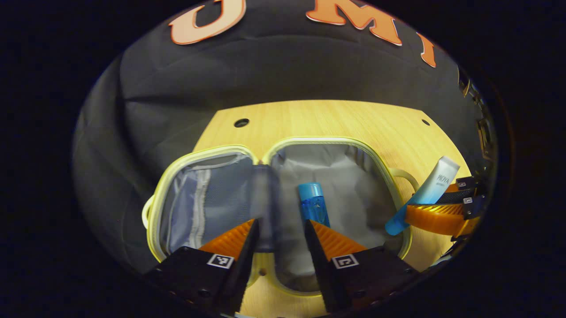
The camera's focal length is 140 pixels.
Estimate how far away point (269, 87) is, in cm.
47.0
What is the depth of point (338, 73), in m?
0.40
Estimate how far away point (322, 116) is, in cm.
49.4
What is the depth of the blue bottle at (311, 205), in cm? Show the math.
Real size ≈ 4.6 cm
Opposite edges: (300, 208), (325, 203)
Apparent size = √((325 − 300)² + (208 − 203)²) = 25 px
Depth = focal length × real size / apparent size = 140 × 4.6 / 25 = 25.8 cm
